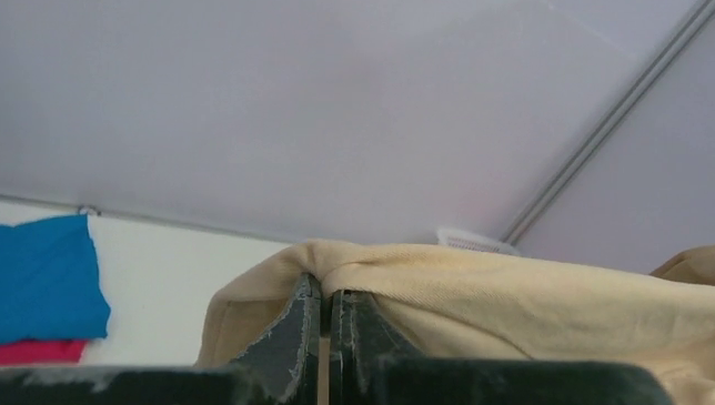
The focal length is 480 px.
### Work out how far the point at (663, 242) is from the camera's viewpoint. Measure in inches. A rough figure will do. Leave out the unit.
35

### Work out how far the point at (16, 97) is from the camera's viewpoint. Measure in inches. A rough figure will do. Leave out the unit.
26

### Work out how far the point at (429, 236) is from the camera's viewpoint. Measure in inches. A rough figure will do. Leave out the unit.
43

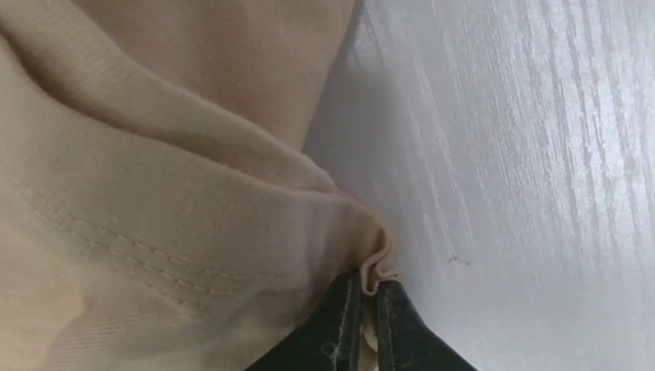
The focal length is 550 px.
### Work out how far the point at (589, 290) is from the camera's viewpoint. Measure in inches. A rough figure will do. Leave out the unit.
6

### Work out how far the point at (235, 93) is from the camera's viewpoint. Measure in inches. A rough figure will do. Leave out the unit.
5

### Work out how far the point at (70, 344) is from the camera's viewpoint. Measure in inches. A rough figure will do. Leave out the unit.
5

